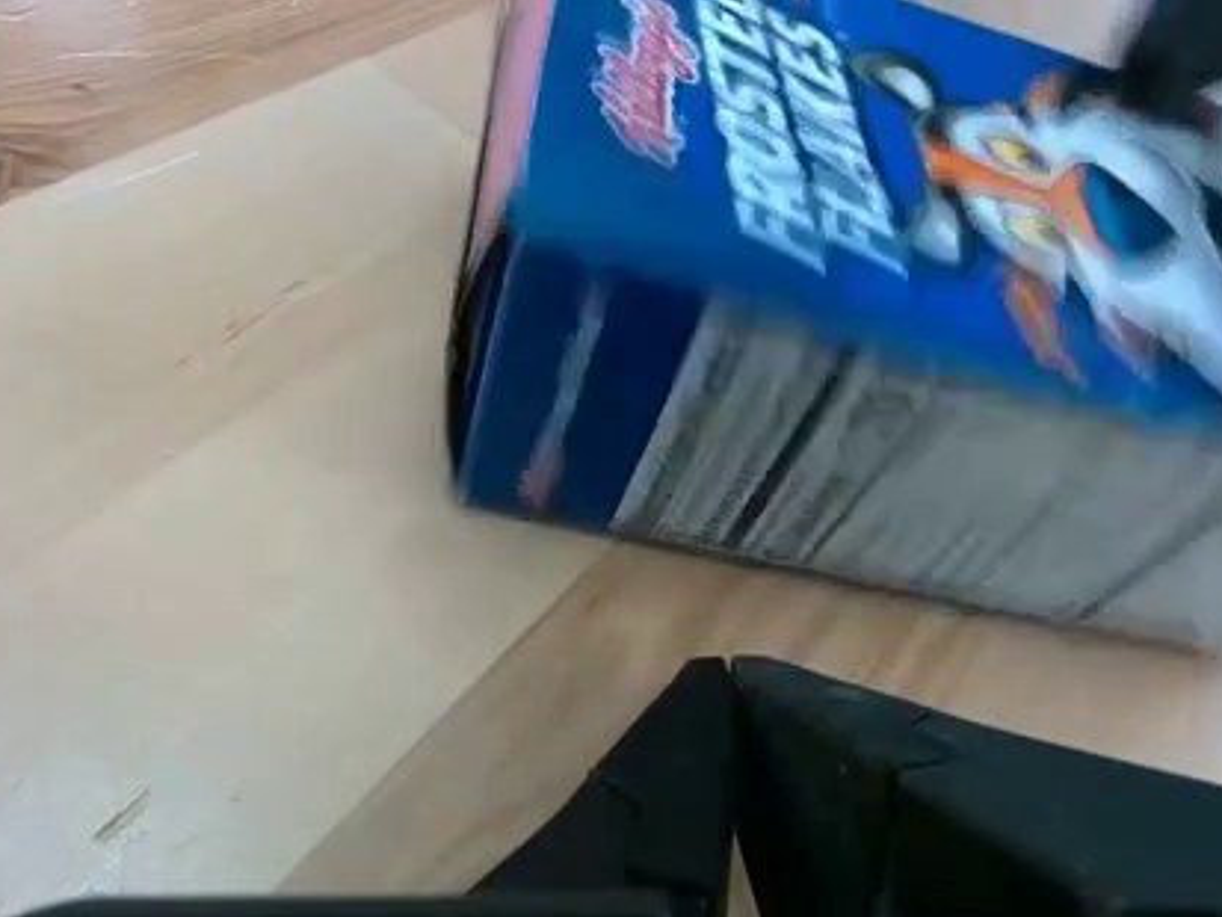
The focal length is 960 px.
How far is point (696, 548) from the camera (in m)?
0.12
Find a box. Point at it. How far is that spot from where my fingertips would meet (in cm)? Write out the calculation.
Where the fingertips would meet: at (721, 706), depth ≈ 11.0 cm
Box: at (930, 332), depth ≈ 8.9 cm
Forward = object depth - fingertip depth = 8.9 - 11.0 = -2.1 cm
Right of the fingertips ≈ 1.7 cm
Down from the fingertips ≈ -3.8 cm
Distance = √(forward² + right² + down²) = √((-2.1)² + 1.7² + (-3.8)²) = 4.7 cm
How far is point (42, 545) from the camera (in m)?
0.10
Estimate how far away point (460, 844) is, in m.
0.10
